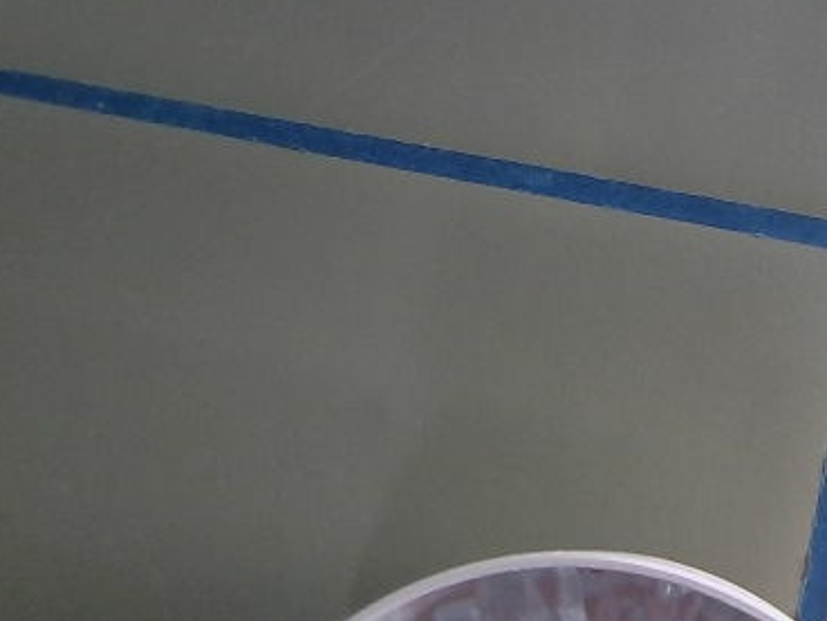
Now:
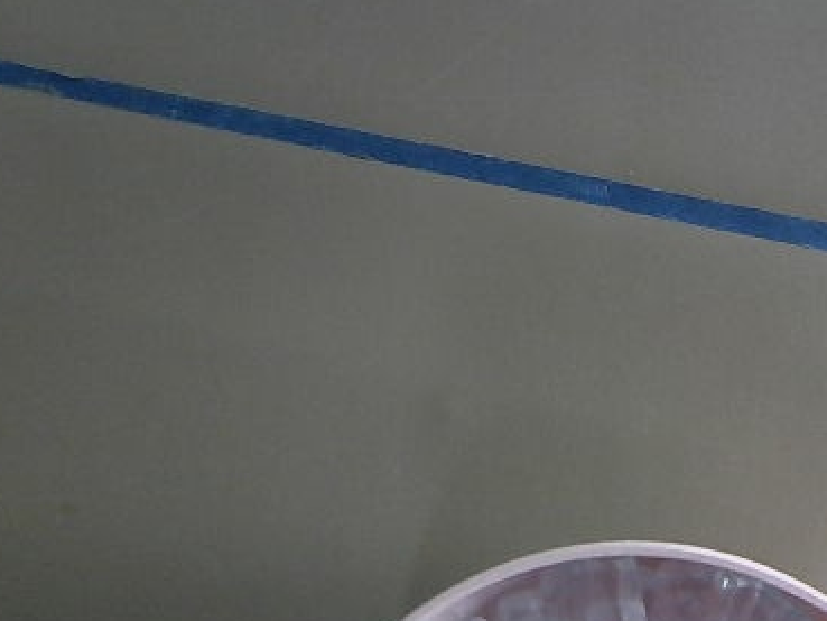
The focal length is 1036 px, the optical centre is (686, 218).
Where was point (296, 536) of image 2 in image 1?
[236, 544]
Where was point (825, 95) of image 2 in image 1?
[776, 76]
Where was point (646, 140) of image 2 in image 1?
[591, 126]
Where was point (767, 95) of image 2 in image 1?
[716, 77]
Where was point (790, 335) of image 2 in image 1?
[742, 327]
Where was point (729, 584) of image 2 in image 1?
[672, 591]
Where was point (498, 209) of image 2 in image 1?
[438, 201]
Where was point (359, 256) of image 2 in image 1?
[295, 252]
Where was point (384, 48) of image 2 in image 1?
[317, 34]
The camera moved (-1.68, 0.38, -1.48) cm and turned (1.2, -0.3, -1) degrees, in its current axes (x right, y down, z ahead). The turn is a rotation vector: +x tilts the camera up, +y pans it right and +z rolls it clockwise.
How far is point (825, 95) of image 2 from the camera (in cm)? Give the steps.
Match in image 1: (776, 76)
Lens distortion: small
With the camera's turn undone = (776, 76) rotated by (-1.2, 0.3, 1) degrees = (783, 100)
Parallax in x = 783 − 825 = -42 px
Pixels from centre = 783 − 686 = 97 px
Depth = (focal length × move right − pixels from centre × move ahead) ÷ parallax = (1036 × (-1.68) − 97 × (-1.48)) ÷ (-42) = (-1740.48 − (-143.56)) ÷ (-42) = -1596.92 ÷ (-42) = 38.0 cm
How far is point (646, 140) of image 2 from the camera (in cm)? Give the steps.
Match in image 1: (591, 126)
Lens distortion: small
With the camera's turn undone = (591, 126) rotated by (-1.2, 0.3, 1) degrees = (598, 146)
Parallax in x = 598 − 646 = -48 px
Pixels from centre = 598 − 686 = -88 px
Depth = (focal length × move right − pixels from centre × move ahead) ÷ parallax = (1036 × (-1.68) − (-88) × (-1.48)) ÷ (-48) = (-1740.48 − 130.24) ÷ (-48) = -1870.72 ÷ (-48) = 39.0 cm
